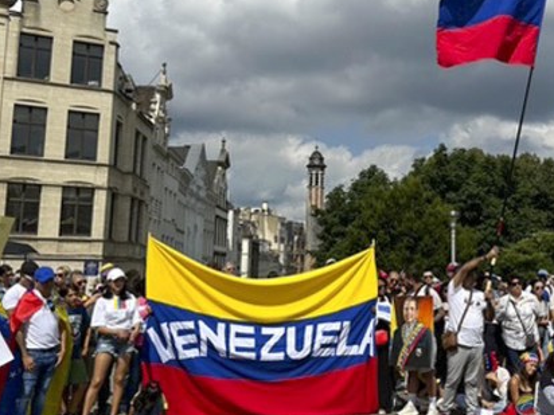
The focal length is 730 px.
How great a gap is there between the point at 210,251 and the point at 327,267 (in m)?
66.5

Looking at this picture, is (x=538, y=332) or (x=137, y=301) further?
(x=538, y=332)

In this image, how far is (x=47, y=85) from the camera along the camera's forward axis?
113 feet

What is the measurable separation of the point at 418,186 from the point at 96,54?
20.7m

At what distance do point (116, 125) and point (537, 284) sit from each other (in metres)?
26.3

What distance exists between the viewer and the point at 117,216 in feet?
123

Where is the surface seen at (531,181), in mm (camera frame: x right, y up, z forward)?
(17929, 1776, 50042)

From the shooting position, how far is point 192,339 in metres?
10.1

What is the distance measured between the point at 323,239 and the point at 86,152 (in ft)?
83.7

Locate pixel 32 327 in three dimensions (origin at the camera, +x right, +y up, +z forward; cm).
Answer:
(-276, -136, 889)

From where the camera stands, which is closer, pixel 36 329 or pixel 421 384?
pixel 36 329

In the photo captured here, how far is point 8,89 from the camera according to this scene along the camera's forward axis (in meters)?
33.7

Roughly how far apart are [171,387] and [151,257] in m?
1.72

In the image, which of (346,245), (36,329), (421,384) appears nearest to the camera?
(36,329)

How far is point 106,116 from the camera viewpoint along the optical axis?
1398 inches

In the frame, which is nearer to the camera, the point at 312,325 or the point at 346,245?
the point at 312,325

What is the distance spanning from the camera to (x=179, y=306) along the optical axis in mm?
10088

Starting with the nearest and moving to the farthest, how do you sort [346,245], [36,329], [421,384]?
[36,329], [421,384], [346,245]

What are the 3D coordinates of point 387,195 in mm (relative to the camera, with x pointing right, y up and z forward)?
(6906, 746, 45240)

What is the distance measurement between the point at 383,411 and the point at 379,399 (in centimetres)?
18

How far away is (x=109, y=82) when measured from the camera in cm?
3572

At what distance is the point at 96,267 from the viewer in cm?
3200

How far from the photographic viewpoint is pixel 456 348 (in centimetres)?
965
